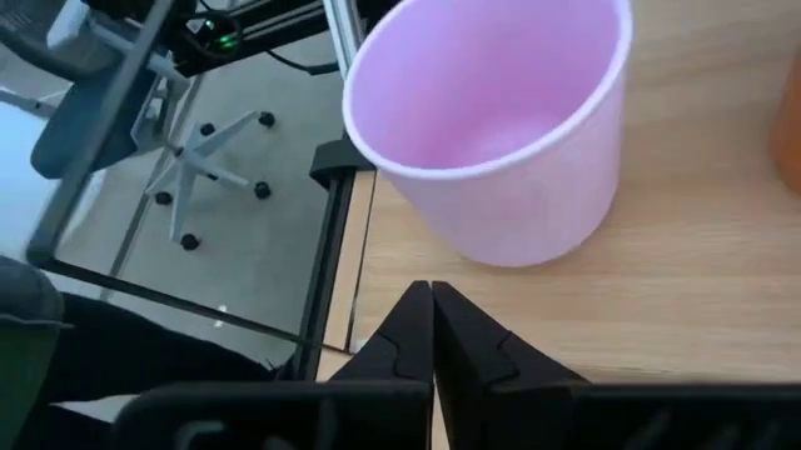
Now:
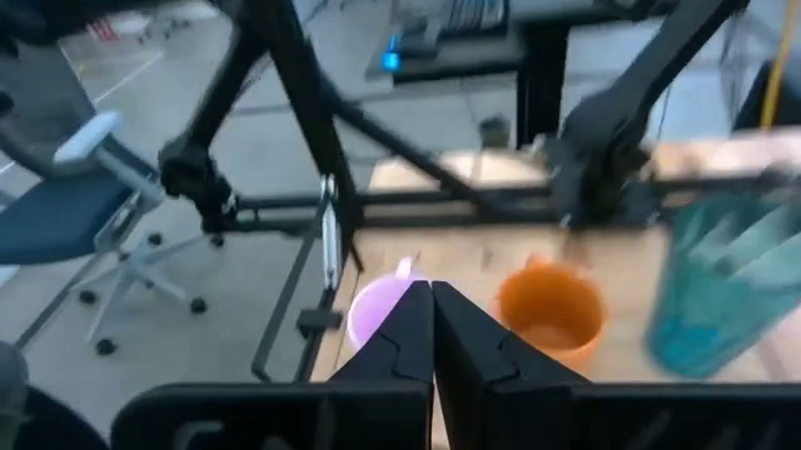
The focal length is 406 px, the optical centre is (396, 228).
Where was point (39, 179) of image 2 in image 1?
[70, 83]
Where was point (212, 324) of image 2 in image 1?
[277, 209]
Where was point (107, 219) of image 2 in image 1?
[138, 111]
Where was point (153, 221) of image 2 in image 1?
[200, 110]
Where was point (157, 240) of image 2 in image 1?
[209, 130]
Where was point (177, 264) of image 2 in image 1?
[232, 151]
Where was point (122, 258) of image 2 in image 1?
[177, 153]
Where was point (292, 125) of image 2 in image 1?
out of view
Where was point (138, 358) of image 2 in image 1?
[219, 249]
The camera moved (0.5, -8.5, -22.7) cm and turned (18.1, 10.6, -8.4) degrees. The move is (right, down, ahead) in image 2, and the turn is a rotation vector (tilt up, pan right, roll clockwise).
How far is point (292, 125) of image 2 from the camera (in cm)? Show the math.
Same point in image 1: out of view, so can't triangulate
Depth ≈ 270.5 cm
